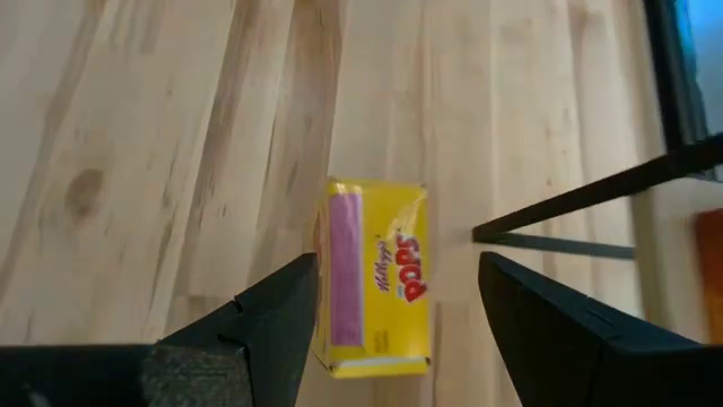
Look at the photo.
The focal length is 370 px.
the yellow box at column 369, row 340 camera range: 12.6 cm
the yellow box at column 369, row 340 left-right relation to gripper: left
Vertical direction from the tool axis to the yellow box at column 369, row 340 in wrist view: down
